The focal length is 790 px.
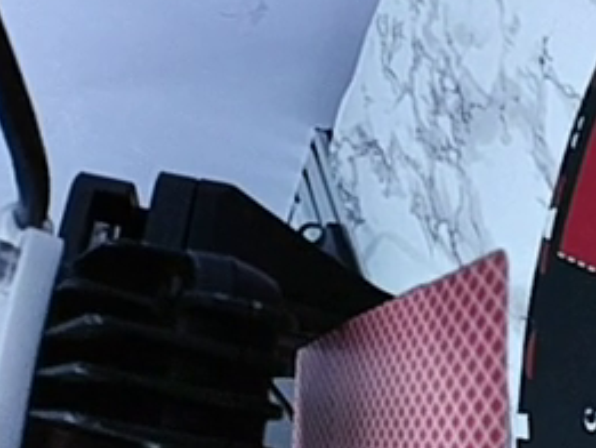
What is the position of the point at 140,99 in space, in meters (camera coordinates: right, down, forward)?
(-0.139, -0.105, 0.674)

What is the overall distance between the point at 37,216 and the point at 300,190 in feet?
2.14

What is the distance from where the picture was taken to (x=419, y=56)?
510 millimetres

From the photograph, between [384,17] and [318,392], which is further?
[384,17]

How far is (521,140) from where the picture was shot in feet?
1.23

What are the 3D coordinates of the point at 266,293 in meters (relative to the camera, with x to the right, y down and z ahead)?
(-0.004, 0.008, 0.093)

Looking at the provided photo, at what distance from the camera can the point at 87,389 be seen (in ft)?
0.28

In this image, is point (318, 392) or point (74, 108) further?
point (74, 108)

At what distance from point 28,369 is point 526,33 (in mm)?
342

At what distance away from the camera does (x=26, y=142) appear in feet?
0.30

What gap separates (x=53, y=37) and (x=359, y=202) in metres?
0.28

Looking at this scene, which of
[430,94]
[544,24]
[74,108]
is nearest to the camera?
[544,24]

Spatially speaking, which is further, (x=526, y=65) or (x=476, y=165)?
(x=476, y=165)

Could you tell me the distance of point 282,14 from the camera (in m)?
0.64

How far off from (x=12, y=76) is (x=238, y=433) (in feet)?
0.15

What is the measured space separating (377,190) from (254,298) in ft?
1.53

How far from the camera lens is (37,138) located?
9.2cm

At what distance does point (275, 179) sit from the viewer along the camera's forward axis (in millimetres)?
753

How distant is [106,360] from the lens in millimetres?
85

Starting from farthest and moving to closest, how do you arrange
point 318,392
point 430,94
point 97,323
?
point 430,94
point 318,392
point 97,323

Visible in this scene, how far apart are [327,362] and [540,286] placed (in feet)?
0.61

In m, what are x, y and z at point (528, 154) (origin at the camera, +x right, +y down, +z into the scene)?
(0.111, -0.033, 0.366)

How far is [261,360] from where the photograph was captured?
85 mm
